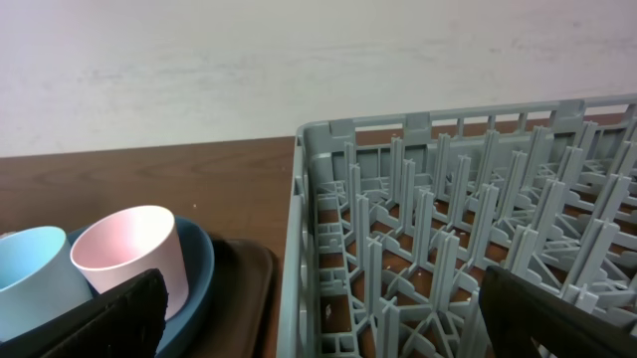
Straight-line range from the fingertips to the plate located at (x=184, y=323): 17.8 cm.
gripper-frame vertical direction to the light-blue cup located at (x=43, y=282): Down.
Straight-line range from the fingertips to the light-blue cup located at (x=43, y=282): 24.0 cm.
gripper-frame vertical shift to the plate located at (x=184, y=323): 11.9 cm down.
